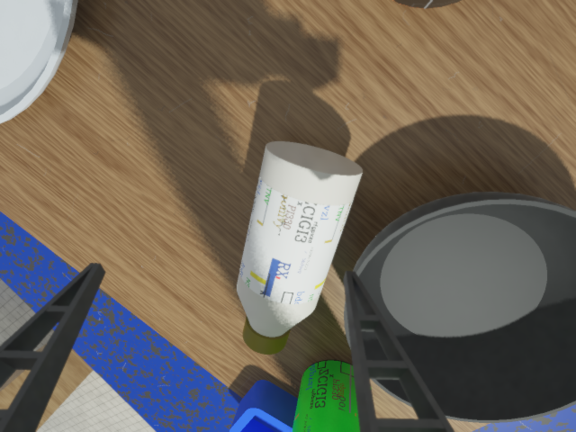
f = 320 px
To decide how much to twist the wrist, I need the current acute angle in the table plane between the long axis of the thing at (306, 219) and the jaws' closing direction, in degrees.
79
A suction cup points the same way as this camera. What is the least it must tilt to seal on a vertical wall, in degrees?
65
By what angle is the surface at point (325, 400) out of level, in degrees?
90
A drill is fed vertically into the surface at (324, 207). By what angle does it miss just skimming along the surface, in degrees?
61
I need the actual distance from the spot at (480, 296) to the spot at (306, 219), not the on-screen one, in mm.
126
